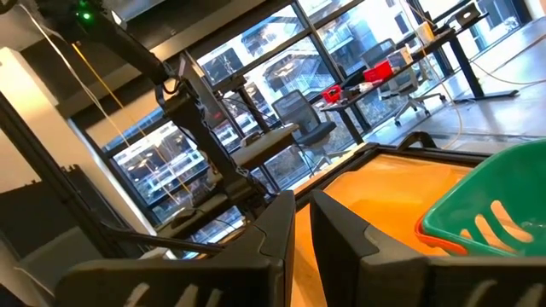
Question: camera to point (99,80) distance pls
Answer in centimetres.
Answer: 320.5 centimetres

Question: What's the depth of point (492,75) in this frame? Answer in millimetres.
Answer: 3186 millimetres

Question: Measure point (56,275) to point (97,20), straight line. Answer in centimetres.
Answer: 139.4 centimetres

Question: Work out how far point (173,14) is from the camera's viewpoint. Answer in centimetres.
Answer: 328.5 centimetres

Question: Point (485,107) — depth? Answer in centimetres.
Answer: 267.1 centimetres

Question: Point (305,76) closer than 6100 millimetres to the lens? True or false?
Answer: True

